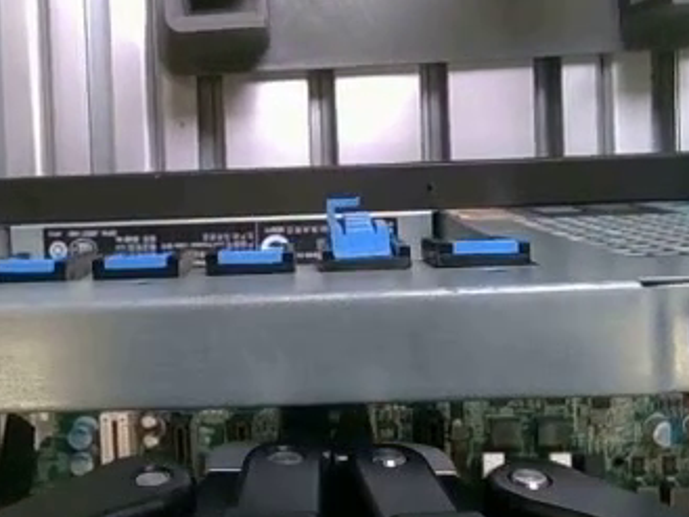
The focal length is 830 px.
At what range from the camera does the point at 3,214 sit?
0.892 feet

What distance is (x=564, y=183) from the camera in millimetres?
280

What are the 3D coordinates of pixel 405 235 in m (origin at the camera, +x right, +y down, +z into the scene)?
(0.019, -0.008, 0.275)

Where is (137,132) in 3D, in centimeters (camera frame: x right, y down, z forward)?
(-7.4, -4.5, 28.7)

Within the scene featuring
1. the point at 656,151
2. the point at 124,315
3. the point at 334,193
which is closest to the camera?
the point at 124,315

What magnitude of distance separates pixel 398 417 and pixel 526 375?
0.158 m

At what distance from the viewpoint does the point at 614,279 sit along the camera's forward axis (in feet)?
0.419

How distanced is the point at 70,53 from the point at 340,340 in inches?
8.05

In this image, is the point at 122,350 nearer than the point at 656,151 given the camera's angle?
Yes

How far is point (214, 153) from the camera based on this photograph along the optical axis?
29.0 cm

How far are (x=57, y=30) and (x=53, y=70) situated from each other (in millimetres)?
14

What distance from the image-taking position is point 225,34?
0.249 metres

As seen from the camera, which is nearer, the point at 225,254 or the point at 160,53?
the point at 225,254

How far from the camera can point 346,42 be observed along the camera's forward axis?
0.929ft

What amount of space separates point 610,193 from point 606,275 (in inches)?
6.21

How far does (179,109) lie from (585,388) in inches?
7.83

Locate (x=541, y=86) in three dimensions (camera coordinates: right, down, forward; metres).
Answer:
(0.069, -0.061, 0.294)

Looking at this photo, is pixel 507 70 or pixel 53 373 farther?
pixel 507 70

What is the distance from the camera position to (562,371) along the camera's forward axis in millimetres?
127

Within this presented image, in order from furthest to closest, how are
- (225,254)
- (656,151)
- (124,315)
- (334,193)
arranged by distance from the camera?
(656,151) → (334,193) → (225,254) → (124,315)

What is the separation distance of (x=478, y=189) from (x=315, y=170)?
55 millimetres

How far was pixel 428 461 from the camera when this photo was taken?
12.6cm

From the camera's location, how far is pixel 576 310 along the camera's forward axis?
0.126m
